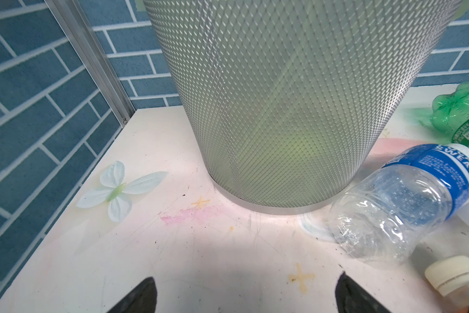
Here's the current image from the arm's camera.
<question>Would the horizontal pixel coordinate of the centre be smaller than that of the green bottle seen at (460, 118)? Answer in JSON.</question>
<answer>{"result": "yes"}</answer>
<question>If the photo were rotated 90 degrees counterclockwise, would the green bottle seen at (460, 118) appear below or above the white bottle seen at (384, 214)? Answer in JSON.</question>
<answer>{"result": "above"}</answer>
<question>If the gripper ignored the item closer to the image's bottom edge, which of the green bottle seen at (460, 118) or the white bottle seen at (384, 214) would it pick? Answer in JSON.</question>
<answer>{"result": "the green bottle"}</answer>
